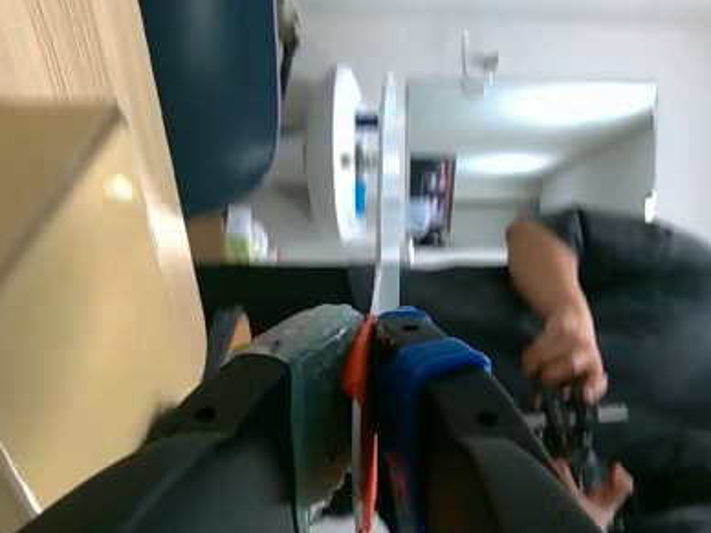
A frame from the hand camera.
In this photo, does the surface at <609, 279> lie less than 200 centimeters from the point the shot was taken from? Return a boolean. True
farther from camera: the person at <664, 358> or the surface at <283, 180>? The surface at <283, 180>.
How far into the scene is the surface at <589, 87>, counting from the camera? 244.5 centimeters.
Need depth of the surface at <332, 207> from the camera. 226.6 centimeters.
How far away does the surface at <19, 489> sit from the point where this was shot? 14.6 centimeters.
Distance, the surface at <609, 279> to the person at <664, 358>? 14.1 centimeters.
